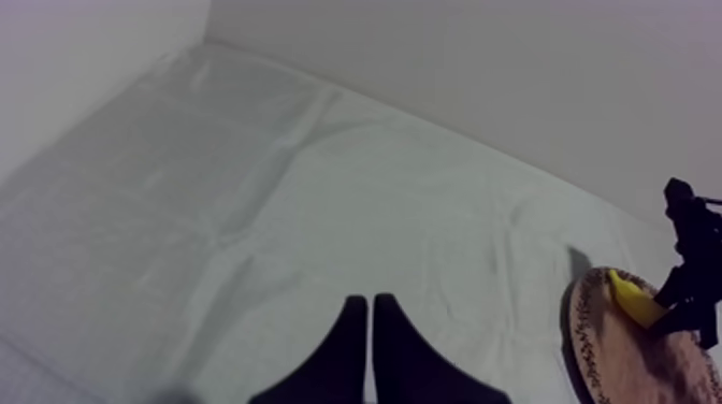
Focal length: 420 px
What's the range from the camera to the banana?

Close to 414mm.

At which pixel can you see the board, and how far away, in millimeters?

column 634, row 365, 356mm

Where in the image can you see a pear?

There isn't a pear in this view.

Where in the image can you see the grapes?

No grapes in view, so I can't say.

